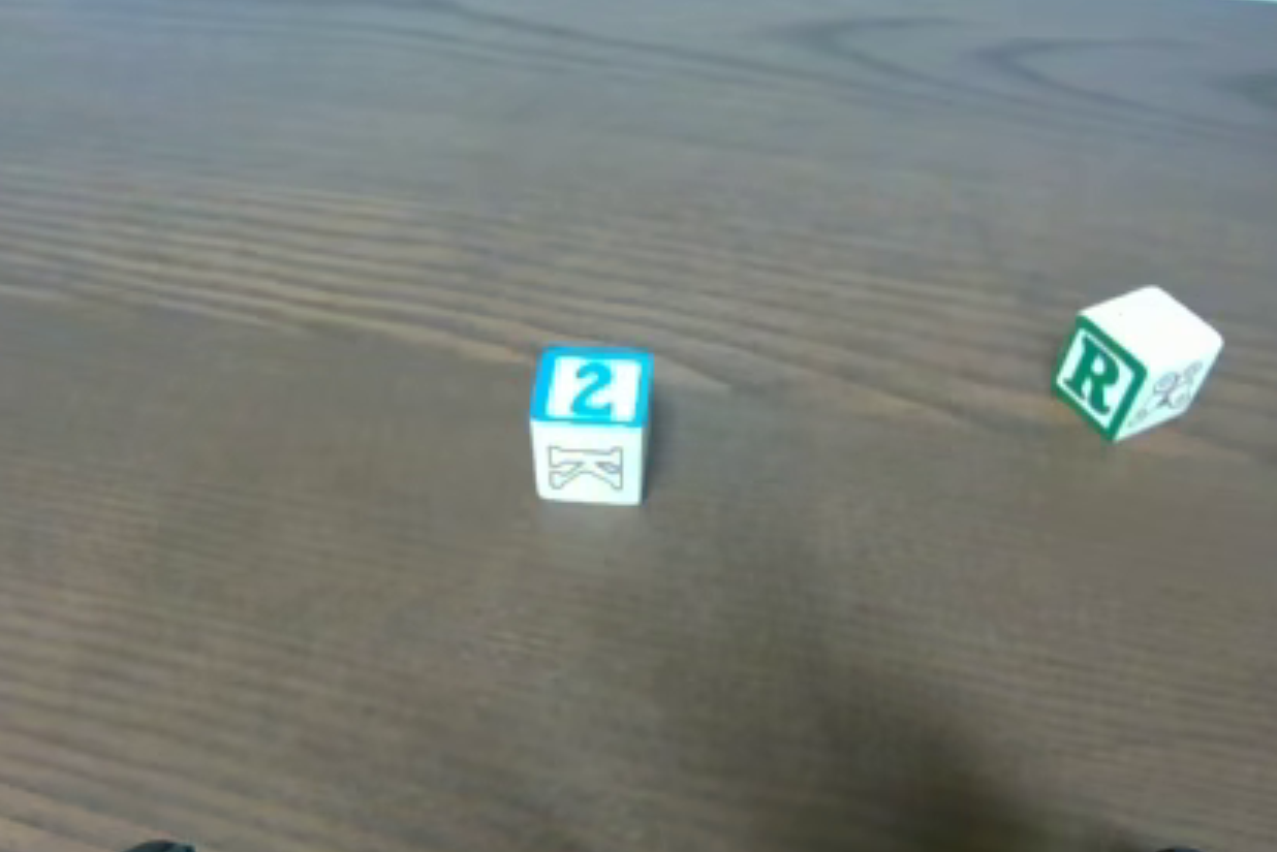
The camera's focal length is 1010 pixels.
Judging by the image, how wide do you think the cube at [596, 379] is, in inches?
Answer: Around 1.1 in, I'd say.
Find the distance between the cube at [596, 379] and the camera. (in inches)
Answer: 10.4 in or so.
